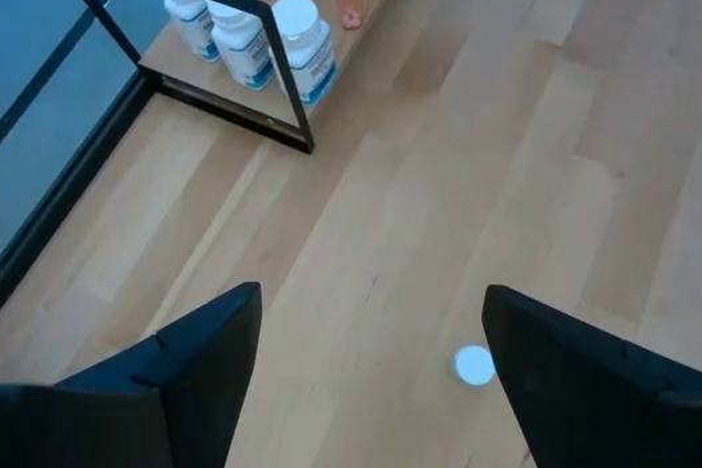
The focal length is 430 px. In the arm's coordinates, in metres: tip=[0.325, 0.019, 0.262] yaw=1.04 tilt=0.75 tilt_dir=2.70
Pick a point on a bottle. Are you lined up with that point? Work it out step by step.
Bottle: at (240, 36)
Spot straight below the gripper: (375, 382)
Error right in the picture ≈ -0.101 m
Error up in the picture ≈ 0.261 m
Picture right, in the arm's axes = (cos(yaw), sin(yaw)) = (cos(1.04), sin(1.04)) = (0.506, 0.862)
Picture up, in the arm's axes = (-sin(yaw), cos(yaw)) = (-0.862, 0.506)
Move = error right * picture right + error up * picture up = -0.101 * (0.506, 0.862) + 0.261 * (-0.862, 0.506) = (-0.276, 0.045) m
New position = tip + move = (0.325, 0.019) + (-0.276, 0.045) = (0.049, 0.064) m
Distance to move = sqrt((-0.276)^2 + 0.045^2) = 0.280 m
Lined up (within 0.02 m)? 0.280 >= 0.02, so no
